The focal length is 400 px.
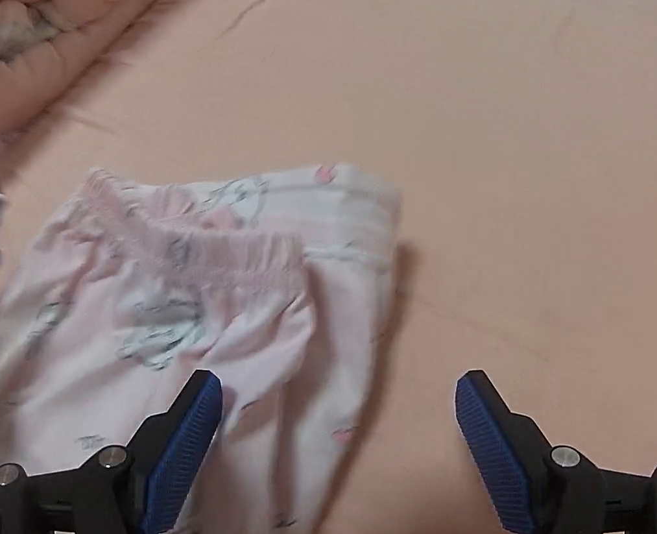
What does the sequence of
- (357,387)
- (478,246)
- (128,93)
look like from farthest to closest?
(128,93) → (478,246) → (357,387)

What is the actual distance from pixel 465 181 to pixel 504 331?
0.279ft

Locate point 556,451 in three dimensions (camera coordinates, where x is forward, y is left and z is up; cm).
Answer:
(7.0, -5.0, -4.1)

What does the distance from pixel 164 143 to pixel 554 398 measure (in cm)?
28.4

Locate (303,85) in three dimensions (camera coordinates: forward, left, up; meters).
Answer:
(0.264, 0.019, 0.130)

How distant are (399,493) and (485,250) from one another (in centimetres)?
11.7

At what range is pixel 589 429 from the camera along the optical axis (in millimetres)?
130

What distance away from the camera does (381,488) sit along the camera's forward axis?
138 mm

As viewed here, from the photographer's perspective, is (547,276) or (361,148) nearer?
(547,276)

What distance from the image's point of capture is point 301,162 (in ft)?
0.735

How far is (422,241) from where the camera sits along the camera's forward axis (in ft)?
0.617

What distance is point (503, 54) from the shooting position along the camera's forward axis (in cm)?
25.4

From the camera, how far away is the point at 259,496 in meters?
0.121

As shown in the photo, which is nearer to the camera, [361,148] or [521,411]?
[521,411]

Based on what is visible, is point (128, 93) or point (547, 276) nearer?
point (547, 276)

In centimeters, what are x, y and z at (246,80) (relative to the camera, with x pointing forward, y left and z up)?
(28.1, 6.5, 14.5)

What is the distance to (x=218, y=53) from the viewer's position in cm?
31.4

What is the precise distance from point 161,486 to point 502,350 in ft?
0.460

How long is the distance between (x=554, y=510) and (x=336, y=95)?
0.258 meters

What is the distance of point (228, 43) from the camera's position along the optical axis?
32.1cm

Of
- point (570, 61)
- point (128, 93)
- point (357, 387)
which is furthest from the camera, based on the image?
point (128, 93)

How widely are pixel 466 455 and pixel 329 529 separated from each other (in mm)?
62

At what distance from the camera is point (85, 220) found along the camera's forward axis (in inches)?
7.35
